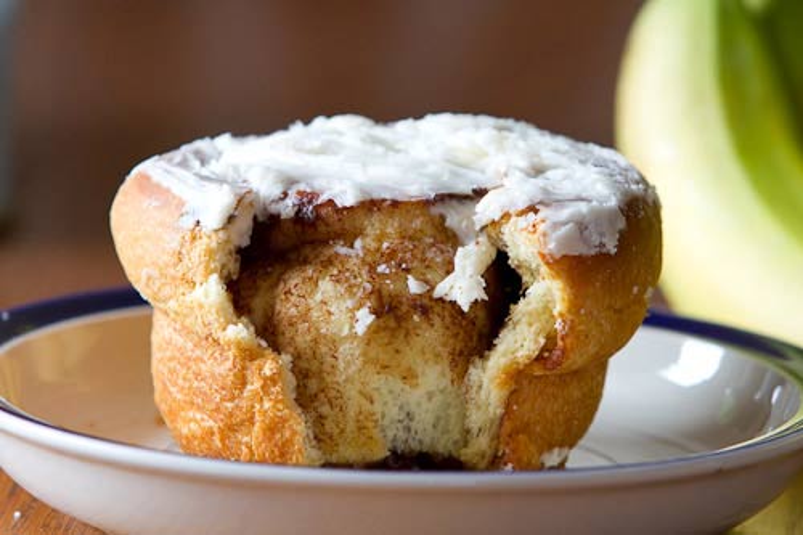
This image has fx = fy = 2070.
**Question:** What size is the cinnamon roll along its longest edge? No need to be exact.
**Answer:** about 8cm

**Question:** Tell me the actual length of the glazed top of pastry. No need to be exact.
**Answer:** about 8cm

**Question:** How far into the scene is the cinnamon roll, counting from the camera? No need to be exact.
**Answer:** about 31cm

